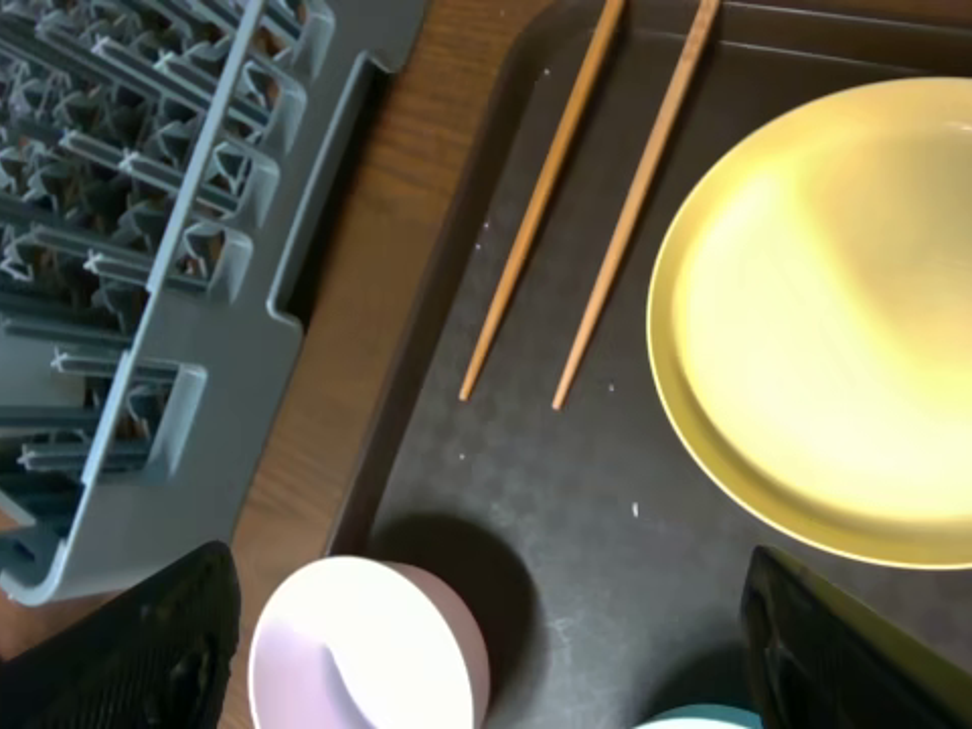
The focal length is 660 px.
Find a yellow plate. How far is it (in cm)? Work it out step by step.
Location: (896, 284)
Edges: (892, 82), (892, 563)
Size in the image = 563 - 82 = 481 px
Real size ≈ 18.4 cm
Distance from the camera = focal length · real size / size in the image = 660 · 18.4 / 481 = 25.2 cm
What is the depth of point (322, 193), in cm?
36.0
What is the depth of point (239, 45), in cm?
28.7
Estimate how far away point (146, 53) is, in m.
0.441
